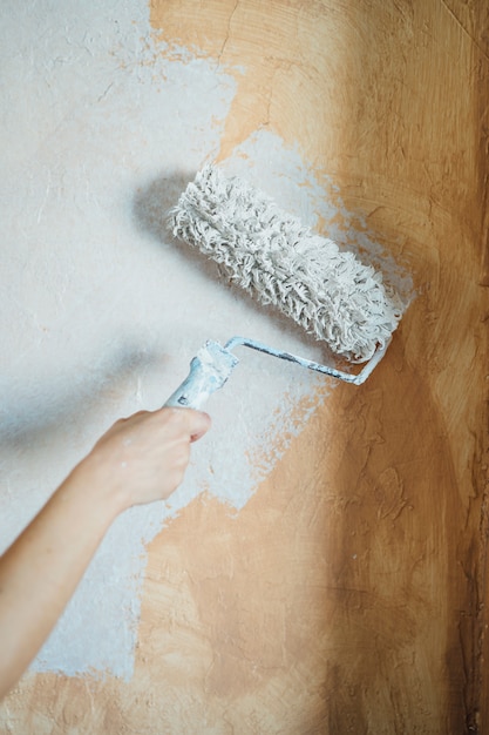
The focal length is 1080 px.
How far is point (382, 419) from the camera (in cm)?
99.0
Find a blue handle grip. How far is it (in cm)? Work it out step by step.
Location: (204, 376)
Opposite edges: (177, 406), (226, 350)
Span in pixels = √((226 − 177)² + (406 − 350)²) = 74 px
Actual span ≈ 6.3 cm
Depth = focal length × actual span / span in pixels = 1080 × 6.3 / 74 = 91.9 cm
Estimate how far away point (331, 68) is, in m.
0.990
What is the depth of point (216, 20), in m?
0.990
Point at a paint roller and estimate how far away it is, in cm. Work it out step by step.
Location: (280, 282)
Opposite edges: (180, 200), (379, 359)
Span in pixels = √((379 − 180)² + (359 − 200)²) = 255 px
Actual span ≈ 22.3 cm
Depth = focal length × actual span / span in pixels = 1080 × 22.3 / 255 = 94.4 cm
